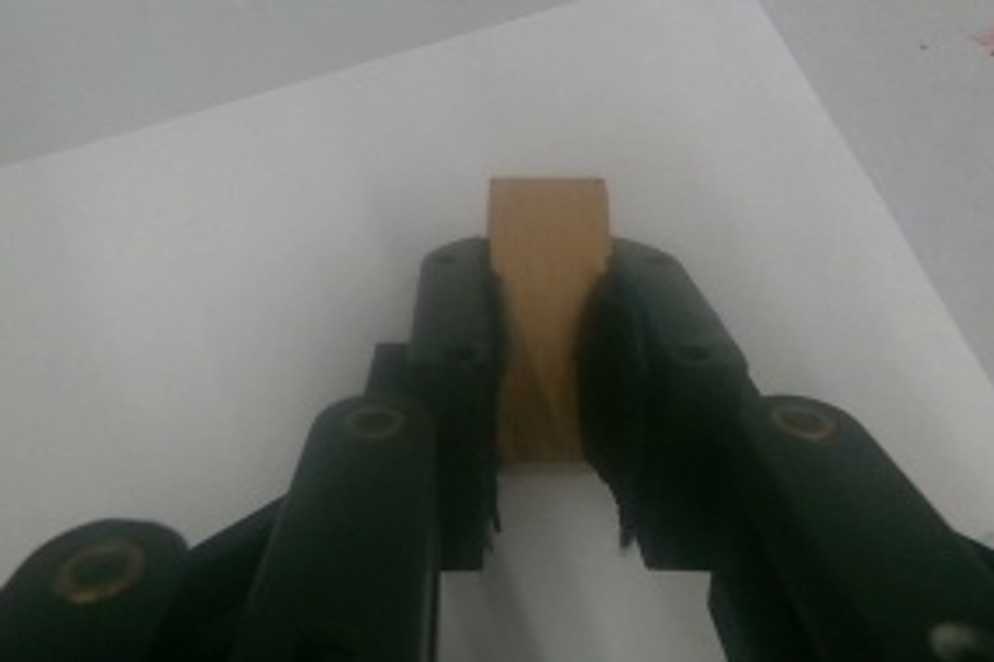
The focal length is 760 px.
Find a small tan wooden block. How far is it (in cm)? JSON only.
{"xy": [547, 236], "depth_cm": 9.6}
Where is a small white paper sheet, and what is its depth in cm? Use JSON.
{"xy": [176, 299], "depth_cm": 11.0}
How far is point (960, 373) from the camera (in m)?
0.119
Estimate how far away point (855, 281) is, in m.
0.122
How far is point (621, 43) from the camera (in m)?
0.131
